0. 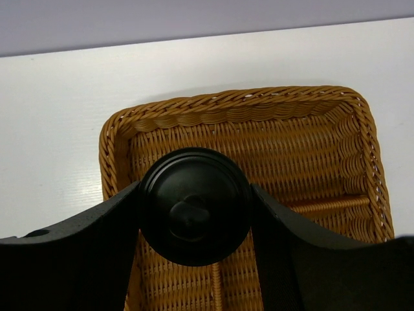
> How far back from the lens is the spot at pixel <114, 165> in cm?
25.7 centimetres
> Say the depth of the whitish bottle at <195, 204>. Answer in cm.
11.0 centimetres
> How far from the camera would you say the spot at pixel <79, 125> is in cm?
31.6 centimetres
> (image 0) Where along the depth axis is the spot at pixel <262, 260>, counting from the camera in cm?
10.9 centimetres
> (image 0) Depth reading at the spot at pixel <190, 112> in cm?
26.8 centimetres
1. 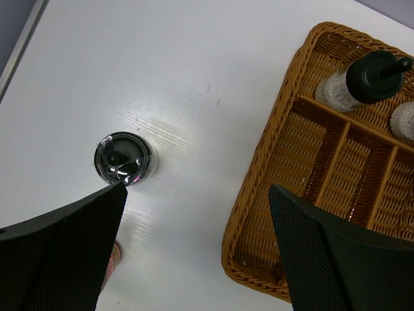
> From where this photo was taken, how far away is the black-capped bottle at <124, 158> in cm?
27.2 centimetres
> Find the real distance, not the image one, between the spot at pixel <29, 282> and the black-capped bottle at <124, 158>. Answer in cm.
20.8 centimetres
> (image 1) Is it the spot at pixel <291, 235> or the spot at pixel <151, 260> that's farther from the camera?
the spot at pixel <151, 260>
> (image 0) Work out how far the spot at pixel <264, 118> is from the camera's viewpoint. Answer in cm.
30.9 centimetres
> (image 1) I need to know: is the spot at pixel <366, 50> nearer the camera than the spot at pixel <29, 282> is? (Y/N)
N
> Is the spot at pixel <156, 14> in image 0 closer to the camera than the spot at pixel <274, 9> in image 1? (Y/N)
Y
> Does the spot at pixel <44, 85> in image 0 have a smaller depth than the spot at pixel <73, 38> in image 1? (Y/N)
Y
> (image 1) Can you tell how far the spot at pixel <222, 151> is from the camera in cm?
40.0 centimetres
